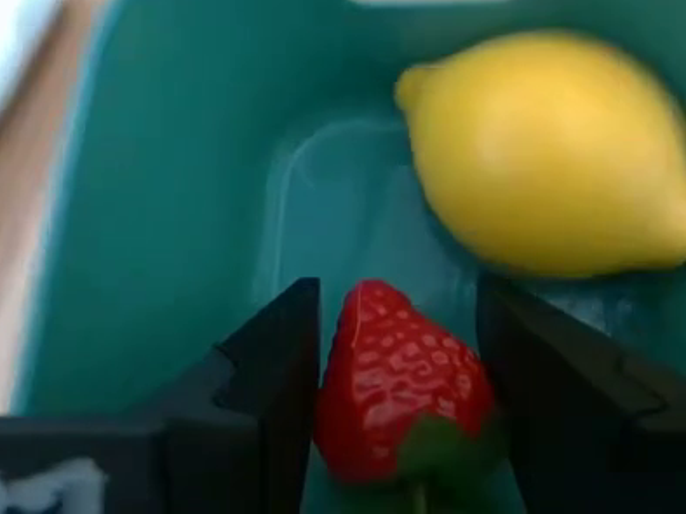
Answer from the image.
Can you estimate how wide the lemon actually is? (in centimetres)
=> 4.5
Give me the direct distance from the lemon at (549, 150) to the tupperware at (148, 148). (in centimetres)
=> 6.9
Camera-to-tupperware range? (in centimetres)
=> 10.1
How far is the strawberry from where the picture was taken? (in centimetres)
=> 8.7
